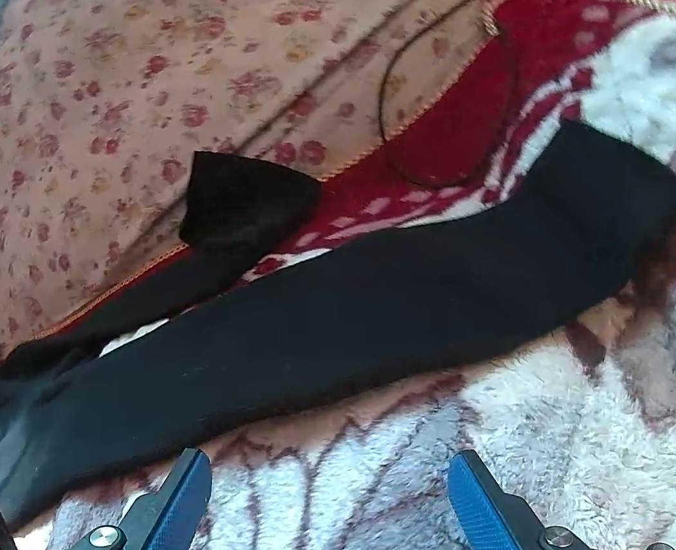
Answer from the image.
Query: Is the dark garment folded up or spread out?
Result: It is loosely spread out rather than neatly folded.
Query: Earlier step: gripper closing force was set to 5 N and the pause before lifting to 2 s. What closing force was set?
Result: 5 N
Query: Calculate the distance from the pink flowered quilt located at column 204, row 45 to the spot at pixel column 417, row 60. Measure in millimetres. A rough figure will do. Leave out the unit.
Result: 225
Query: Tell me the distance between the camera and the pink flowered quilt located at column 204, row 45. Measure in millimetres. A rough figure will do. Leave out the unit.
Result: 369
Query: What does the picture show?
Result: A dark piece of clothing lies on a plush patterned blanket beside a pink flowered fabric, with two gripper fingers at the bottom edge.
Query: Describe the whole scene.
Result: A long dark garment is laid across a fluffy white blanket with red and brown patterns. Behind it are a pink flowered fabric and a thin dark cord forming a loop. Two blue and black gripper fingers reach in from the bottom of the view.
